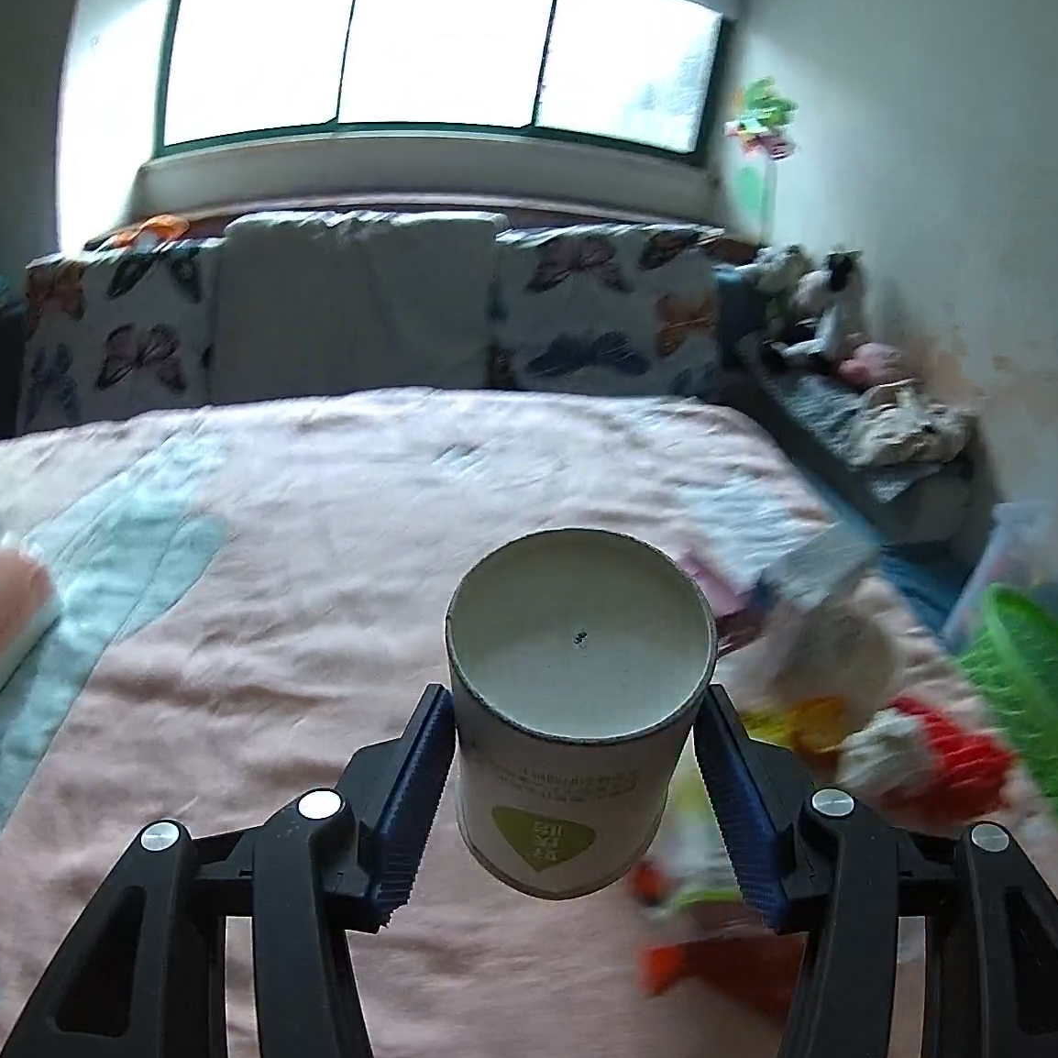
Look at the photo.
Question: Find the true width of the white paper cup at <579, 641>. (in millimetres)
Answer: The white paper cup at <579, 641>: about 45 mm.

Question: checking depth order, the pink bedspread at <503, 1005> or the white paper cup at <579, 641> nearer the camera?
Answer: The white paper cup, it seems.

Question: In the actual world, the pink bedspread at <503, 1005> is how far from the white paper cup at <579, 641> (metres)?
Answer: About 0.175 m, straight-line.

